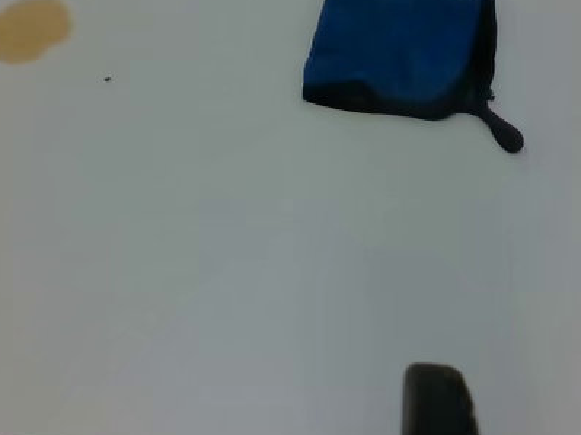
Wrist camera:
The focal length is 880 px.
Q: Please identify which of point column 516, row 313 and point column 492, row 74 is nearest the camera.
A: Point column 516, row 313 is closer.
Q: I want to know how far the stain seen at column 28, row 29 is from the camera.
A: Close to 61.5 cm.
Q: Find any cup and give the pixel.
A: The camera can't see the cup from here.
